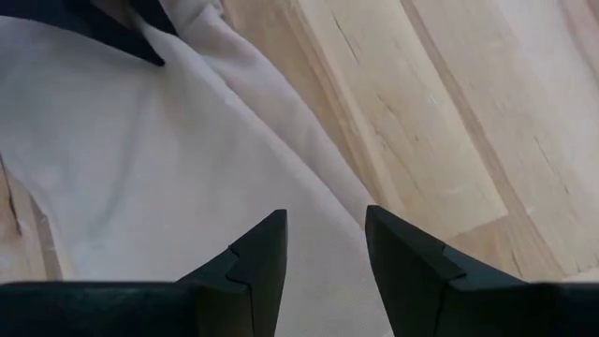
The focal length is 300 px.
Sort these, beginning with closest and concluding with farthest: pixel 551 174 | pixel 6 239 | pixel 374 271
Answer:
pixel 374 271, pixel 551 174, pixel 6 239

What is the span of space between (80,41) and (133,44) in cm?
4.5

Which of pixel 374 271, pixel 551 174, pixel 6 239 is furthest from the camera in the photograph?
pixel 6 239

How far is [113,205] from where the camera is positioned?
0.160 metres

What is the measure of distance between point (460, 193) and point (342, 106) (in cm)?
7.1

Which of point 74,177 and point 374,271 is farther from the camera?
point 74,177

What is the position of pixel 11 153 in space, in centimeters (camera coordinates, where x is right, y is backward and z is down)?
(-16.1, -16.7, -1.0)

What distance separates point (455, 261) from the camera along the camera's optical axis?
0.220 feet

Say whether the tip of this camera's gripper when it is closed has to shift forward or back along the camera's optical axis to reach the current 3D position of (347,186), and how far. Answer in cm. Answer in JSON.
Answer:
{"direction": "forward", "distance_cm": 4.0}

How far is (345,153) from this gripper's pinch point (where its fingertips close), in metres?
0.053

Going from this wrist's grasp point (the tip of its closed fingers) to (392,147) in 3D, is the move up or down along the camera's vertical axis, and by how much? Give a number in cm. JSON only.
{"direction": "up", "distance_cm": 3.1}

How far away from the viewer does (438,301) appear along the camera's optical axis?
0.205 feet

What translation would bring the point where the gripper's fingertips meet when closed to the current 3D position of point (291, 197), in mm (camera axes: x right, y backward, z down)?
(-15, -42, -7)

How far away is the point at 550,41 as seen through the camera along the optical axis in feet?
0.495

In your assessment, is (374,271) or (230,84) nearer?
(374,271)

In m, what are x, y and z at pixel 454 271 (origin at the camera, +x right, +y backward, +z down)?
(0.032, -0.063, 0.021)

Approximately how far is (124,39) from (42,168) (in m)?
0.087

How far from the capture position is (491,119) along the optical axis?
0.485 feet

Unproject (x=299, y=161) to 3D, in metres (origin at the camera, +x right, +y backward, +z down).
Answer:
(-0.001, -0.153, -0.005)

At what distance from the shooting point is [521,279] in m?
0.136

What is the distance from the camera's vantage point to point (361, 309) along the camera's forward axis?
14.1 centimetres

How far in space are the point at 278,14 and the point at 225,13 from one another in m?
0.031

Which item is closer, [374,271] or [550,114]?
[374,271]

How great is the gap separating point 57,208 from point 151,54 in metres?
0.098

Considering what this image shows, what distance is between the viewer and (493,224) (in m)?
0.141

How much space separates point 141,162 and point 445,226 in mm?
157

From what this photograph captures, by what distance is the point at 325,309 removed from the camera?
14.4cm
